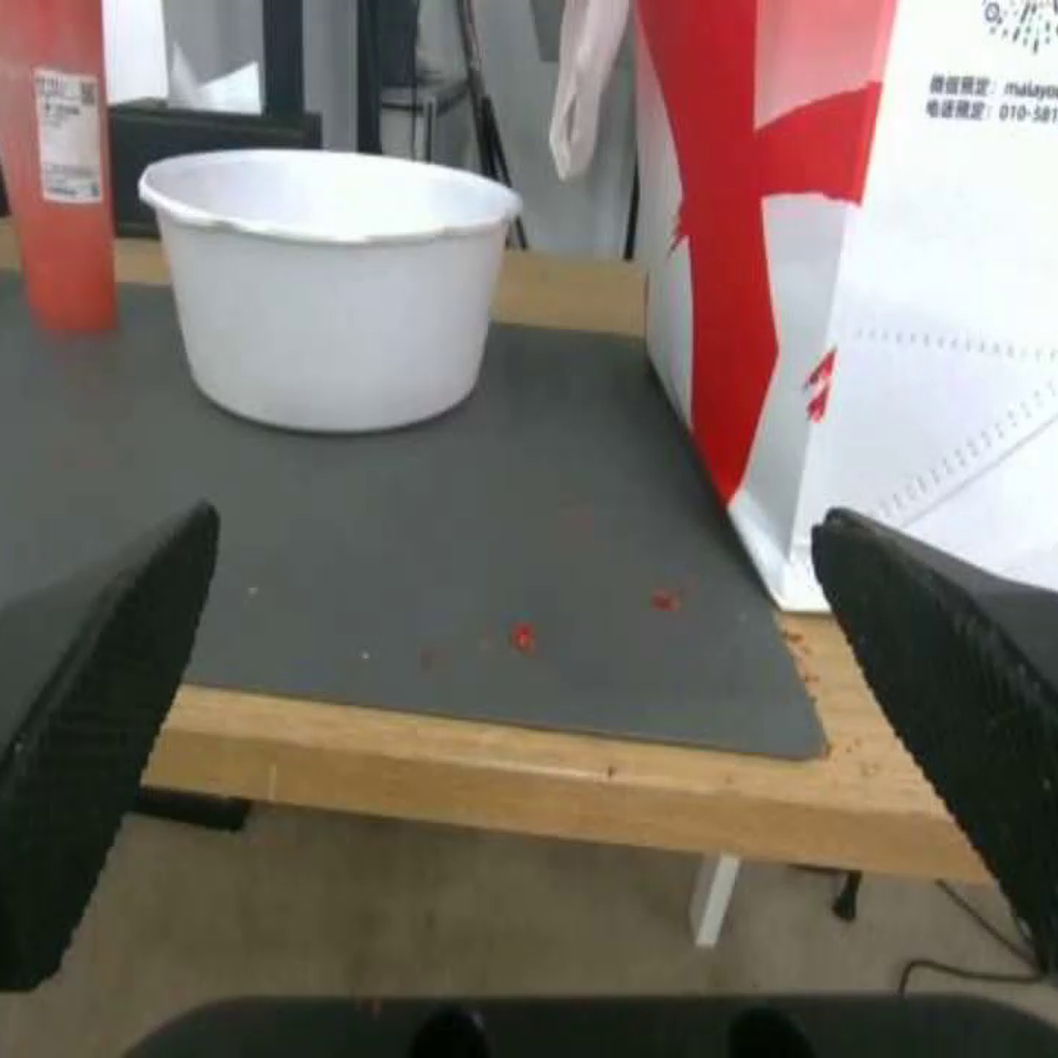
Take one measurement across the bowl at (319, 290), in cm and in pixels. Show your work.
Physical size ≈ 17.8 cm
Edges: (171, 281), (490, 302)
Apparent size = √((490 − 171)² + (302 − 281)²) = 320 px
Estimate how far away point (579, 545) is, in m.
0.327
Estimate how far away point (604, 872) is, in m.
1.268
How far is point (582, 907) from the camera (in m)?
1.214
